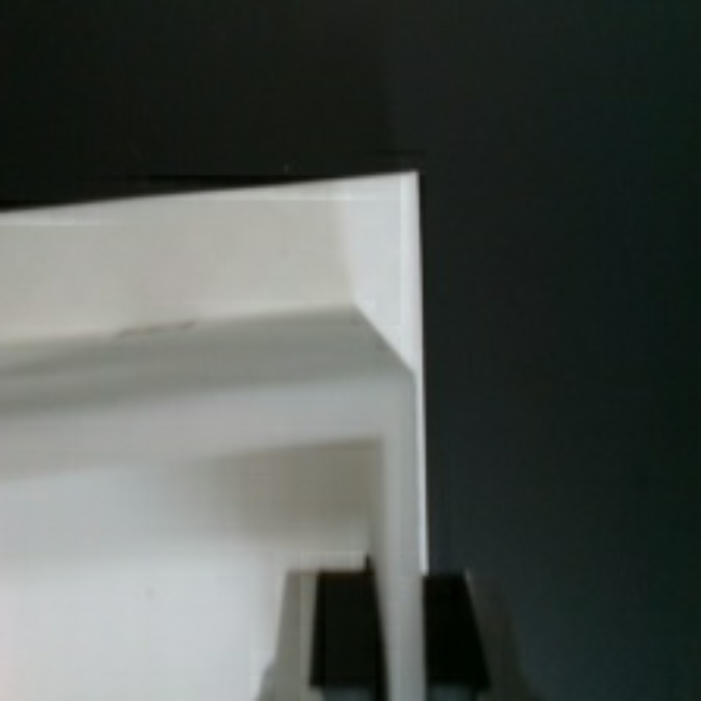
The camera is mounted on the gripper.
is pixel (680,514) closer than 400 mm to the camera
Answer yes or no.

Yes

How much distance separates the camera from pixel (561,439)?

~189 mm

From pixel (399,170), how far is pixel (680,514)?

~135 mm

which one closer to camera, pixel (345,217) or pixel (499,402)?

Pixel (345,217)

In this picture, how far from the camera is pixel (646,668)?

~198 mm

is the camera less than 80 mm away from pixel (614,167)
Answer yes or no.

No

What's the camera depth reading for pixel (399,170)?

~176 mm

